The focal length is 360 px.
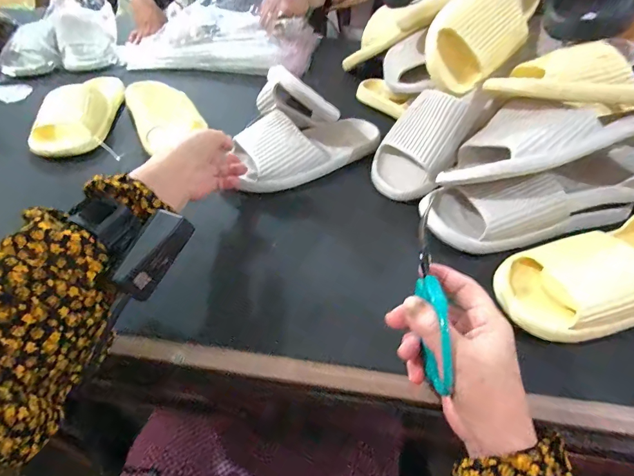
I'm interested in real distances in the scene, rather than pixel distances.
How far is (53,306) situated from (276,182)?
0.297 metres

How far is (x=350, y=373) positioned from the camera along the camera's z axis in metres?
0.328

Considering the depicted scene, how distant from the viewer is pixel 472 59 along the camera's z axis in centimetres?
45.4

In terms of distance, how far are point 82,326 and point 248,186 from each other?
256 mm

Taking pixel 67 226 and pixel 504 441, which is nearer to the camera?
pixel 504 441

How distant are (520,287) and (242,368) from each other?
0.289 meters

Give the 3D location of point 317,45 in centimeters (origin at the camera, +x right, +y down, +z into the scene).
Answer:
(0.1, -50.5, 95.1)

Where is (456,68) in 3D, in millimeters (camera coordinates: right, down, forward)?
(178, -216, 463)

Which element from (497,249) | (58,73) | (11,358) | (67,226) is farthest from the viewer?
(58,73)

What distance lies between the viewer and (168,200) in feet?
1.189

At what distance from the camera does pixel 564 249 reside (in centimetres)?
38.1

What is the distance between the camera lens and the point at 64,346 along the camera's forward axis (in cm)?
25.7

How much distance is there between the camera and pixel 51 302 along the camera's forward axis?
0.797 feet

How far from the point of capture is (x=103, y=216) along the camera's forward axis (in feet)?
0.950

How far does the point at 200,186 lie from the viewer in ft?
1.338

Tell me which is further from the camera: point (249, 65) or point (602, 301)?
point (249, 65)

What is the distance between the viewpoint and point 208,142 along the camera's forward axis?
375mm

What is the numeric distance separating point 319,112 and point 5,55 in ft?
2.279

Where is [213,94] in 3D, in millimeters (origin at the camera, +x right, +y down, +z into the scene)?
(-275, -381, 963)

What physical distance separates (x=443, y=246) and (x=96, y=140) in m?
0.537

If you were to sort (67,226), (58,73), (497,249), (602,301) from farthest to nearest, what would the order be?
(58,73), (497,249), (602,301), (67,226)

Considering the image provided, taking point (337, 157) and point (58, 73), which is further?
point (58, 73)

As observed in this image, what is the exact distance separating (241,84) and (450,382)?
0.929 meters
